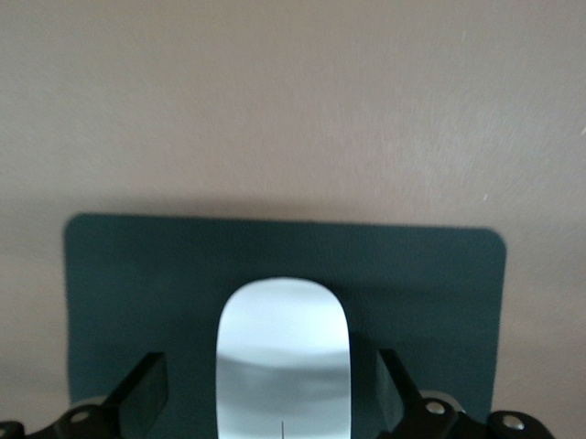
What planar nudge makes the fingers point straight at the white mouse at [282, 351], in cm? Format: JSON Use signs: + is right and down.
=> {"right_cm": 0.5, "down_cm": -0.8}
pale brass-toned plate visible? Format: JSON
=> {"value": false}
